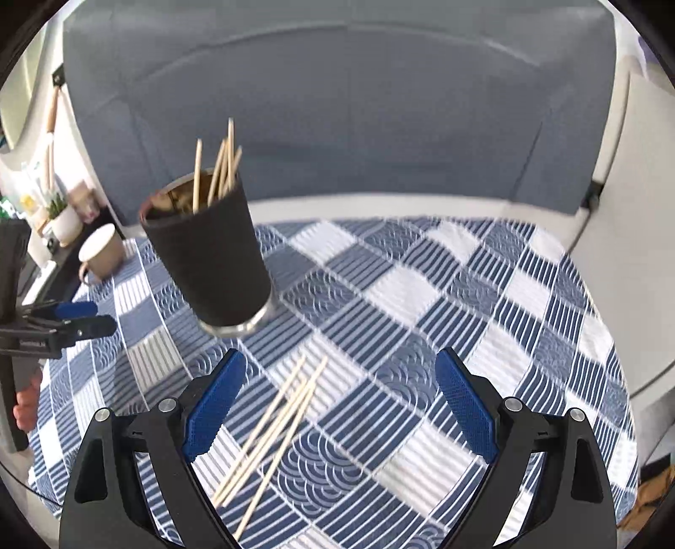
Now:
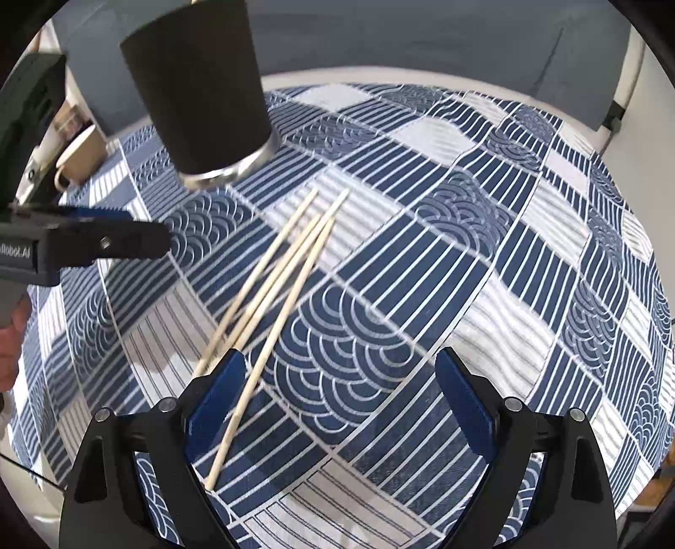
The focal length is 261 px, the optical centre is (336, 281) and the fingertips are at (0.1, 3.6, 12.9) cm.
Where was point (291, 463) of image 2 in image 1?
[284, 530]
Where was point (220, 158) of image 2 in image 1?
[233, 311]
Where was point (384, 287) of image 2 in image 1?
[347, 432]
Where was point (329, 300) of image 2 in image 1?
[311, 440]
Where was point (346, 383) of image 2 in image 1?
[320, 488]
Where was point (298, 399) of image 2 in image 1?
[292, 494]
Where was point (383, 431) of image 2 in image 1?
[342, 513]
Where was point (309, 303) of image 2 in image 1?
[299, 441]
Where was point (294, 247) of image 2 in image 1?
[290, 402]
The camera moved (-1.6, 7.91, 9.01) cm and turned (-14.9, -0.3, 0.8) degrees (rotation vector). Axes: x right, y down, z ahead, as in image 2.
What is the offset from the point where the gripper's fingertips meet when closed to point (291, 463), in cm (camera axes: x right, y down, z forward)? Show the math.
Match in image 1: (284, 530)
Lens distortion: too large to triangulate
Estimated depth ≈ 11.2 cm
Right of the camera ≈ -2.4 cm
Down from the camera ≈ 9.6 cm
From the fingertips = (right, down, depth) − fingertips = (-2.4, 9.6, 11.2) − (0.1, 3.6, 12.9) = (-2.5, 6.0, -1.7) cm
Between the fingers? no
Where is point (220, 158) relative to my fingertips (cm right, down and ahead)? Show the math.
Match in image 1: (233, 311)
Lens distortion: too large to triangulate
Estimated depth ≈ 19.1 cm
Right of the camera ≈ -10.0 cm
Down from the camera ≈ -10.6 cm
From the fingertips = (right, down, depth) − fingertips = (-10.0, -10.6, 19.1) − (0.1, 3.6, 12.9) = (-10.1, -14.2, 6.2) cm
Between the fingers? no
